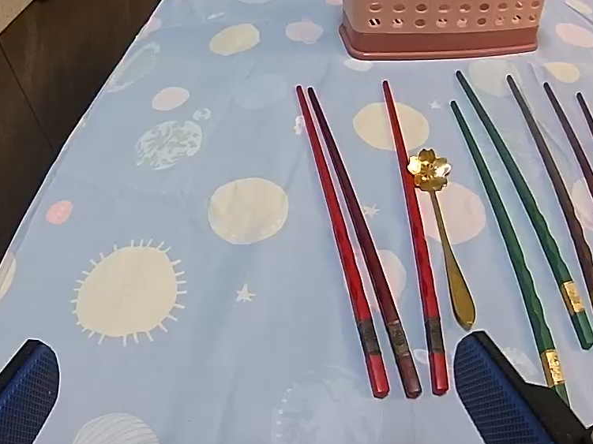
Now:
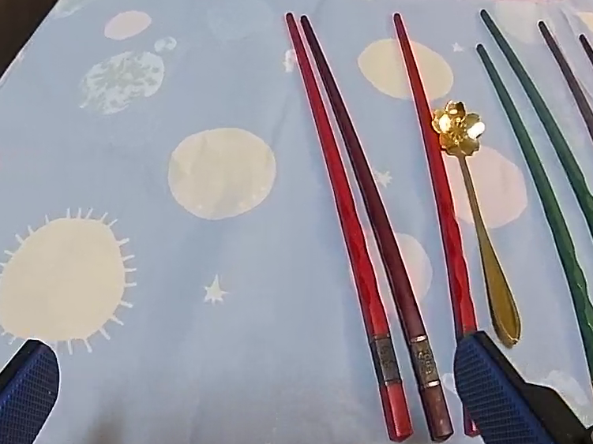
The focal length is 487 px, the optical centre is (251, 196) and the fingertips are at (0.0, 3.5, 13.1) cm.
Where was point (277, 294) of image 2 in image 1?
[289, 295]
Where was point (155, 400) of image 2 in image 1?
[199, 374]
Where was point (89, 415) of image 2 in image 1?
[149, 387]
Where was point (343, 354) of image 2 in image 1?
[339, 336]
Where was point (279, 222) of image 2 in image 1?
[291, 244]
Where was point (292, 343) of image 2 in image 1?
[301, 329]
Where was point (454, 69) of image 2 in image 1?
[430, 122]
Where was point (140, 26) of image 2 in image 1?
[180, 99]
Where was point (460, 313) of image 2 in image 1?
[427, 305]
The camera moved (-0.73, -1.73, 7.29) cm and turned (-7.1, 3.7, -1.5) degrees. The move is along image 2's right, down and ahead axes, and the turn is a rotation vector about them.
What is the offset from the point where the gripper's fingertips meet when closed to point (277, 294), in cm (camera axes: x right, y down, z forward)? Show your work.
Match in image 1: (289, 295)
Lens distortion: small
Corrected for the turn = (289, 295) rotated by (7.1, -3.7, 1.5) degrees = (255, 234)
Shift in y = 234 - 294 = -60 px
Pixels from centre = 234 - 196 = 38 px
Depth = (focal length * move down - pixels from centre * move ahead) / shift = (487 * (-1.73) - 38 * 7.29) / (-60) = (-842.51 - 277.02) / (-60) = -1119.53 / (-60) = 18.7 cm
Right of the camera = (x - centre x) * depth / focal length = (277 - 251) * 18.7 / 487 = 1.0 cm
Down from the camera = (y - centre y) * depth / focal length = (294 - 196) * 18.7 / 487 = 3.8 cm
From the fingertips = (right, down, depth) - fingertips = (1.0, 3.8, 18.7) - (0.0, 3.5, 13.1) = (1.0, 0.3, 5.6) cm
Between the fingers? no
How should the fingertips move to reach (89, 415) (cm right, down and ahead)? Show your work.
Match in image 1: (149, 387)
Lens distortion: too large to triangulate
Depth by eye ~ 16.2 cm
Right of the camera ~ -6.1 cm
Down from the camera ~ 8.2 cm
From the fingertips = (right, down, depth) - fingertips = (-6.1, 8.2, 16.2) - (0.0, 3.5, 13.1) = (-6.1, 4.7, 3.1) cm
Between the fingers? no
